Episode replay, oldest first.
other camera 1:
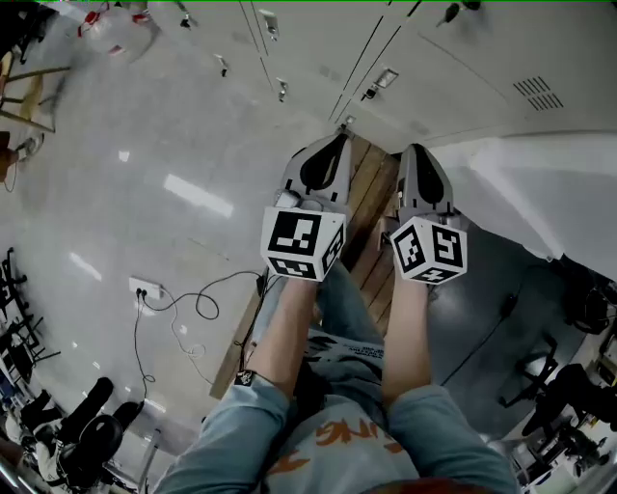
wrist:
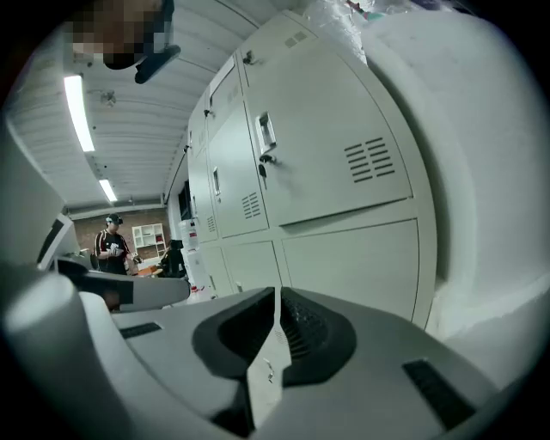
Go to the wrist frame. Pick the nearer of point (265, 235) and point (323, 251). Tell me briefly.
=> point (323, 251)
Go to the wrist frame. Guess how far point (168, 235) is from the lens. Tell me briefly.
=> Depth: 3.27 m.
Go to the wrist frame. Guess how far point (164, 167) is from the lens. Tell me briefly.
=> I'd say 2.28 m.
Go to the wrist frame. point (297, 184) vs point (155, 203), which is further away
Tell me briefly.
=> Point (155, 203) is deeper.
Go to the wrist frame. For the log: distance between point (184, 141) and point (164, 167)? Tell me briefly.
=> 1.01 m or so.
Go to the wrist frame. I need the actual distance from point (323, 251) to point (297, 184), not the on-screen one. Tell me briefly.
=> My estimate is 0.14 m.
